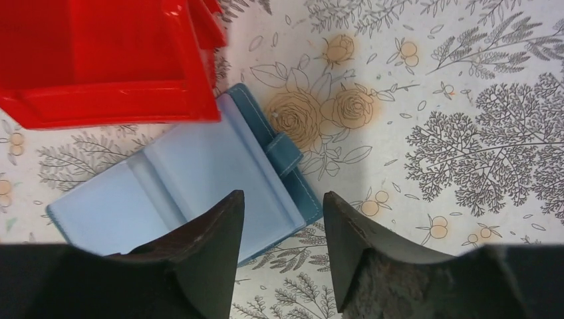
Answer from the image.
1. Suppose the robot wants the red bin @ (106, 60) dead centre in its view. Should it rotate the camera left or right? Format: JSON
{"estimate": "left"}
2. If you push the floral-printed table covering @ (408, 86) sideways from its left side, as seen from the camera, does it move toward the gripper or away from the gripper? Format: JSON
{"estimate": "away from the gripper"}
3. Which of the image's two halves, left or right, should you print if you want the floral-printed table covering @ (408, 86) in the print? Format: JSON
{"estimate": "right"}
